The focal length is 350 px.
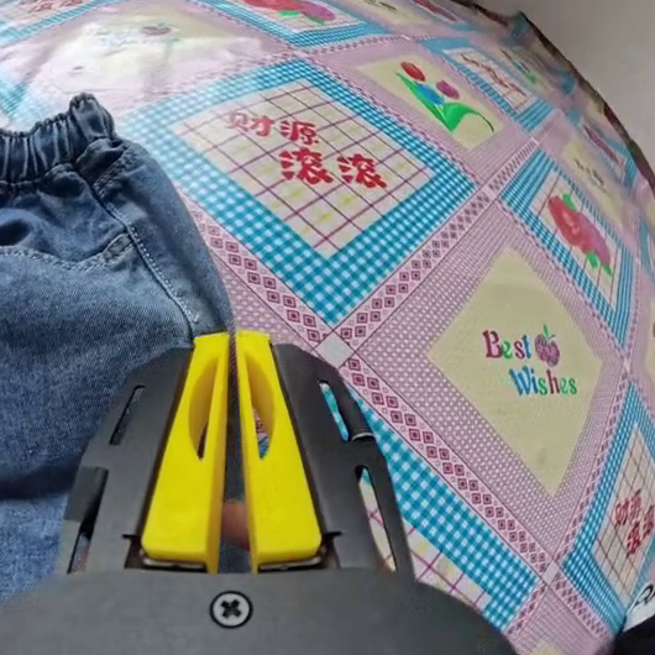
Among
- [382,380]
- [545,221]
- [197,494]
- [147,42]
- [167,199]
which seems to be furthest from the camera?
[545,221]

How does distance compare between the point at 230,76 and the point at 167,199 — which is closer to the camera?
the point at 167,199

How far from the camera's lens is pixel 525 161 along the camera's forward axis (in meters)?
0.39

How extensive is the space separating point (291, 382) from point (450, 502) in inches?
6.24

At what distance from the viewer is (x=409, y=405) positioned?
0.21 m

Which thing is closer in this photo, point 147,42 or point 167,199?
point 167,199

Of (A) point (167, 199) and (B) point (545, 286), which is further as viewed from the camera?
(B) point (545, 286)

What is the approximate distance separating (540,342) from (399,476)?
176 mm

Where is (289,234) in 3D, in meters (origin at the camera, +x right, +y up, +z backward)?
(-0.023, 0.060, -0.219)

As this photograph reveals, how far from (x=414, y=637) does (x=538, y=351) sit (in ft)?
0.91

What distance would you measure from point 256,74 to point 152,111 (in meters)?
0.12

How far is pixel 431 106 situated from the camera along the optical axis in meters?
0.36

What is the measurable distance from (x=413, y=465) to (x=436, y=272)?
13.5cm

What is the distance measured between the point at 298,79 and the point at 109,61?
0.612 ft

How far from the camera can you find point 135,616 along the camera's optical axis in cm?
3.5

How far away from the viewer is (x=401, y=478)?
0.19 metres

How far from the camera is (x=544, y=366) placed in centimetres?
26.4

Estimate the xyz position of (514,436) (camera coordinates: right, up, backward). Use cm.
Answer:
(13.7, -7.4, -22.8)

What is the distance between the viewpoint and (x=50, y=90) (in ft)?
0.65

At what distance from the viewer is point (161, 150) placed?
0.692 ft

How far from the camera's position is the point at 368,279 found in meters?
0.23

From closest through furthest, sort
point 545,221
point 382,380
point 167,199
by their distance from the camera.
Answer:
point 167,199, point 382,380, point 545,221

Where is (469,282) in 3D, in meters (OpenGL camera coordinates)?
(0.110, 0.034, -0.262)
